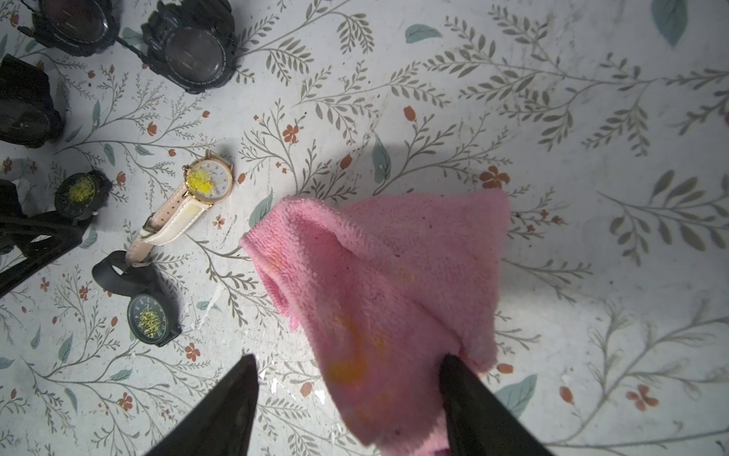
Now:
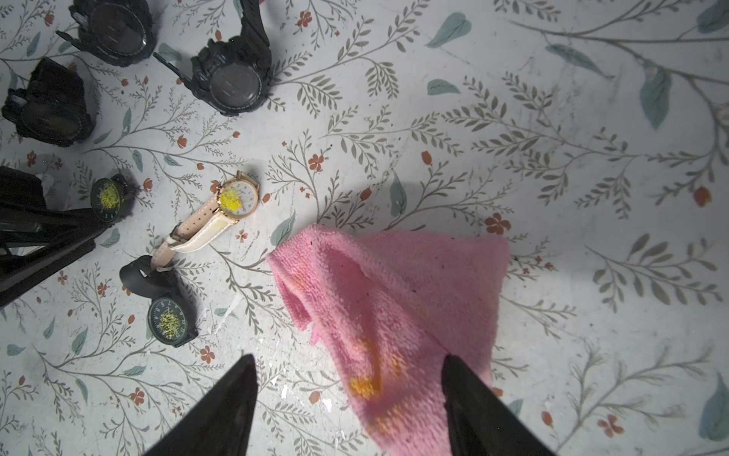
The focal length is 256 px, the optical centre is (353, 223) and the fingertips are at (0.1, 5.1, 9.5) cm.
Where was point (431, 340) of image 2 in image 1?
[419, 310]
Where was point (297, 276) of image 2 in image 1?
[271, 257]
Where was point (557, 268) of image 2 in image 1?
[566, 221]
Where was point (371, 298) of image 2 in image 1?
[352, 271]
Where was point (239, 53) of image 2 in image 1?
[192, 14]
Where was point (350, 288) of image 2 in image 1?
[325, 261]
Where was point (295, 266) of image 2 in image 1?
[269, 246]
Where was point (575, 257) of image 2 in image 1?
[586, 206]
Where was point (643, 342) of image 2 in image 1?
[674, 297]
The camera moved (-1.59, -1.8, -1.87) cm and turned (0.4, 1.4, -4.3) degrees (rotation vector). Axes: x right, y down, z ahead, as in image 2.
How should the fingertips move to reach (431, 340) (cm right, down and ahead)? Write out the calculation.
Same point in image 1: (419, 310)
Lens distortion: small, but non-square pixels can throw off triangulation
Depth by eye ≈ 11.5 cm
Right of the camera ≈ 3.5 cm
Down from the camera ≈ 4.9 cm
From the fingertips = (right, down, depth) - fingertips = (3.5, 4.9, 11.5) - (0.1, 5.1, 9.5) = (3.4, -0.2, 2.0) cm
Between the fingers? no
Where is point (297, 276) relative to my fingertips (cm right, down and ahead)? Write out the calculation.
Same point in image 1: (271, 257)
Lens distortion: small
With the camera's turn undone = (271, 257) rotated by (-0.4, -1.4, 4.3) degrees = (262, 253)
Parallax in x = 262 - 297 = -35 px
Pixels from centre = 262 - 353 = -91 px
Depth = (focal length · move right - pixels from centre · move ahead) / parallax = (256 · (-1.59) - (-91) · (-1.87)) / (-35) = (-407.04 - 170.17) / (-35) = -577.21 / (-35) = 16.5 cm
Right of the camera ≈ -3.6 cm
Down from the camera ≈ 3.2 cm
From the fingertips = (right, down, depth) - fingertips = (-3.6, 3.2, 16.5) - (0.1, 5.1, 9.5) = (-3.7, -1.9, 7.0) cm
Between the fingers? no
